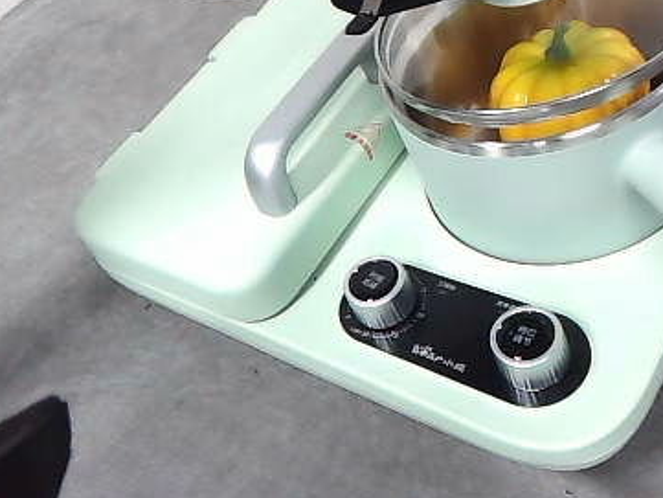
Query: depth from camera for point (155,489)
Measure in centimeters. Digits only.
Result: 47.2
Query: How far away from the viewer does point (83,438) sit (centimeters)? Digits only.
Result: 51.4
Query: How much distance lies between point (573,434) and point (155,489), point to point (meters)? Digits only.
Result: 0.243
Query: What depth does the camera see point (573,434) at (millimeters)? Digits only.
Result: 345
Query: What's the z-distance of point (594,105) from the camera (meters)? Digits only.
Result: 0.331
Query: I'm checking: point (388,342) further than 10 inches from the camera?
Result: Yes.
